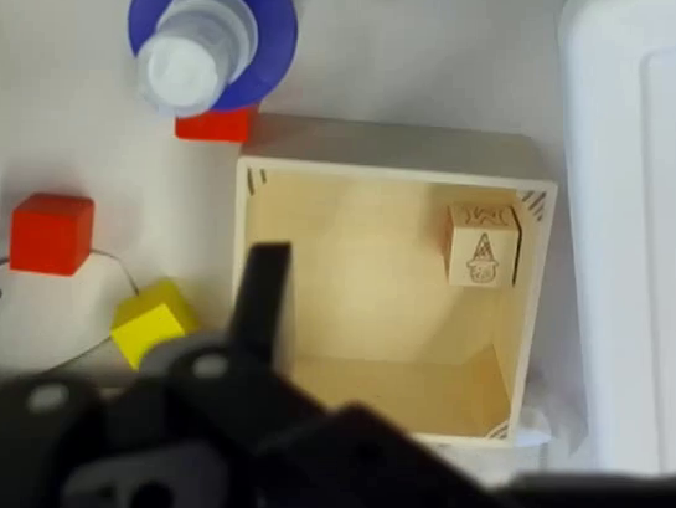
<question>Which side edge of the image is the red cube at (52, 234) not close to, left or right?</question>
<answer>Right</answer>
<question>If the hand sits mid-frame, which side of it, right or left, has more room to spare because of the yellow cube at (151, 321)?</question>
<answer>Right</answer>
